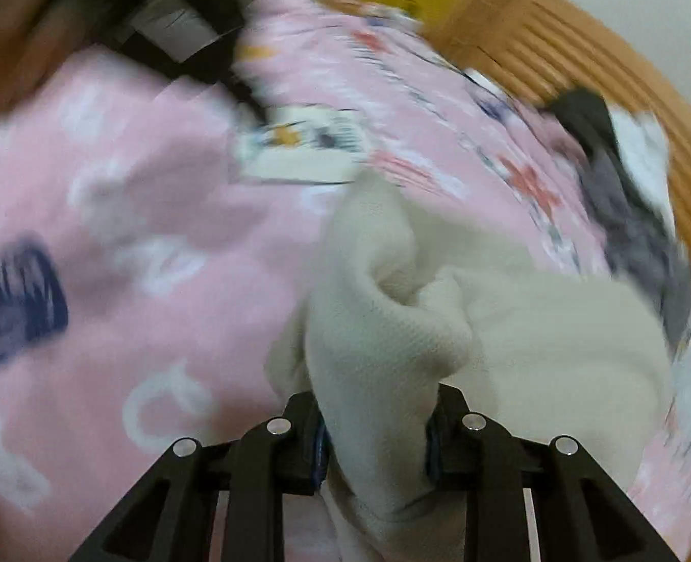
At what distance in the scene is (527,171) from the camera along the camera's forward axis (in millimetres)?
515

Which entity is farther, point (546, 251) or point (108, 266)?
point (546, 251)

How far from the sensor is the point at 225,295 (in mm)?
175

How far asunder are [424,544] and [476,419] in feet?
0.186

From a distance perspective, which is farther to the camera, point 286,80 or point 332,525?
point 286,80

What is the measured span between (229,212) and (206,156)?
0.221 feet

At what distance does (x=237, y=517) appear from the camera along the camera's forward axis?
0.045m

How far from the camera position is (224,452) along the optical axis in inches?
2.78

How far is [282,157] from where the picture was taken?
0.910 feet

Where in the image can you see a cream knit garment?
(418, 315)

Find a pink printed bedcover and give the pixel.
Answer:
(112, 234)

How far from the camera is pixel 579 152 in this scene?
0.520 metres

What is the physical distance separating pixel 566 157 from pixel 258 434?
2.582 feet

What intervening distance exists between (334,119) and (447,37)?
1.043m

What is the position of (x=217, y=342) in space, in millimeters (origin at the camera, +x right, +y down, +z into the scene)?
(-70, 33, 157)

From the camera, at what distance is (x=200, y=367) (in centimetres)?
14.6

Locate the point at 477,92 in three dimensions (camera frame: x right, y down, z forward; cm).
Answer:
(36.1, -53.4, 70.1)

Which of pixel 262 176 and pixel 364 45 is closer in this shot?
pixel 262 176

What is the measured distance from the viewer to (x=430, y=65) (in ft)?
2.296
